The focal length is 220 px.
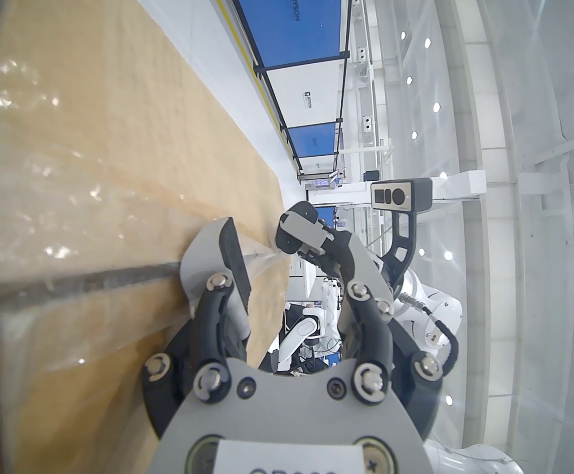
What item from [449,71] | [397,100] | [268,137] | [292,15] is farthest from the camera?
[397,100]

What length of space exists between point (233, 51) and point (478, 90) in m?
6.668

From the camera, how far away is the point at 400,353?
0.074 metres

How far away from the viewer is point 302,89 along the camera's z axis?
9.617 ft

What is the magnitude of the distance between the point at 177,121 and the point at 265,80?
3342 mm

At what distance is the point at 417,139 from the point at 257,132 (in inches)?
256.87

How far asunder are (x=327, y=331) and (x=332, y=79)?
3057 millimetres

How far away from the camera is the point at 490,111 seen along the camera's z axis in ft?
16.804

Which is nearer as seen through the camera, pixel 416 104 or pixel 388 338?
pixel 388 338

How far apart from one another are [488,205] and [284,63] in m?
5.662

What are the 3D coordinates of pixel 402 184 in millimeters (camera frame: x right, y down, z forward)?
(120, -58, 234)

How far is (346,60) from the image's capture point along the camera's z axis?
8.123 feet

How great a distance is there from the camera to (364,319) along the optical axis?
7.6cm

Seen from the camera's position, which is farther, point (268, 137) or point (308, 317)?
point (268, 137)

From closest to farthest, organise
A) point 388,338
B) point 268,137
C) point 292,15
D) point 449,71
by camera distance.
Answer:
point 388,338
point 292,15
point 268,137
point 449,71

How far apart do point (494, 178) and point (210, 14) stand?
6.605 metres

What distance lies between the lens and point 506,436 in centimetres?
415.8

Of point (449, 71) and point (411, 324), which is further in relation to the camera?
point (449, 71)

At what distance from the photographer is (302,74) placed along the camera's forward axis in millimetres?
2681

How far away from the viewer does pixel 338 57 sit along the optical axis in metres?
2.423

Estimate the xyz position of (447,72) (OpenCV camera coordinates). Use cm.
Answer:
(453.8, -485.8, 588.3)

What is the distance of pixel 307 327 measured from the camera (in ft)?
6.197

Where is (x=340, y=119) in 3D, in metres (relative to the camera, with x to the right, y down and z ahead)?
(0.808, -2.002, 3.618)
